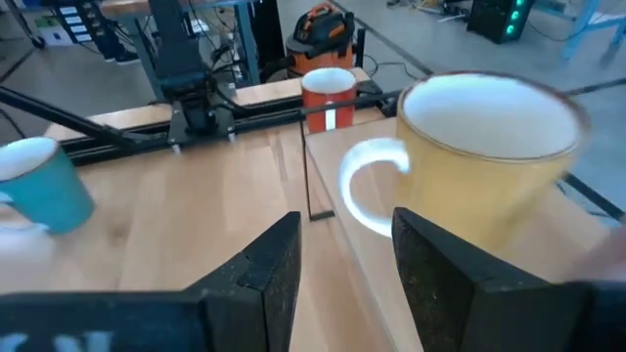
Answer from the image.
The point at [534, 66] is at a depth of 2.470 metres.
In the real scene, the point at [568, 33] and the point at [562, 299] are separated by 3.837 metres, point to point.
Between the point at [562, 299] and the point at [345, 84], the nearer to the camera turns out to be the point at [562, 299].
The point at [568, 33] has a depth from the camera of 2.832 metres.
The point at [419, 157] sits 0.166 metres from the camera.
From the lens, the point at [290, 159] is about 0.562 metres away.
